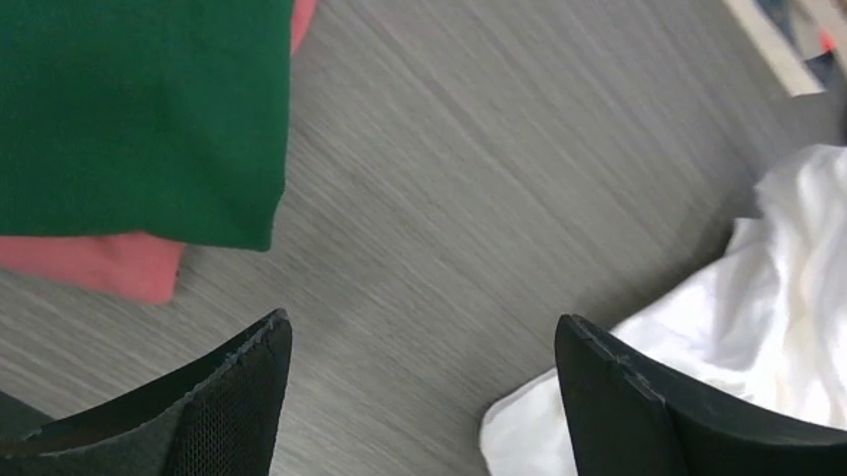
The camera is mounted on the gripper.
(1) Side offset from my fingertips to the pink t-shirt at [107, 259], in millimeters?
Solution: left by 119mm
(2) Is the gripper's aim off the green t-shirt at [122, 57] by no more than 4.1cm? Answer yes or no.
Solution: no
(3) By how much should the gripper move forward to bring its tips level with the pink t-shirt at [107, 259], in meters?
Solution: 0.05m
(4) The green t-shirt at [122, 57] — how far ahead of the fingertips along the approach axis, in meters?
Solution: 0.07m
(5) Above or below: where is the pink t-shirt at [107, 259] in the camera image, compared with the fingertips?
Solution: above
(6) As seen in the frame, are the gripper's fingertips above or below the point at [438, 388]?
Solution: above
